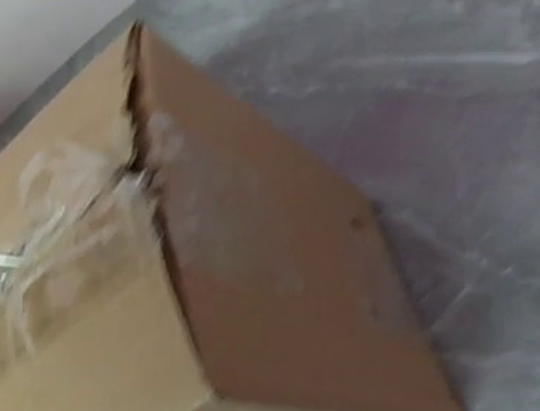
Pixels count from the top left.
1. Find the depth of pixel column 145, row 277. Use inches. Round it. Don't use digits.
Six inches
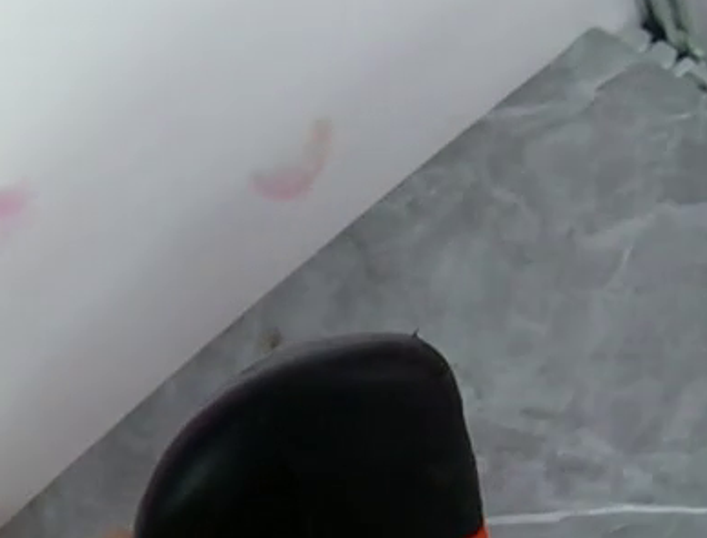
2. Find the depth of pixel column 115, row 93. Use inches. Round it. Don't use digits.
Seventeen inches
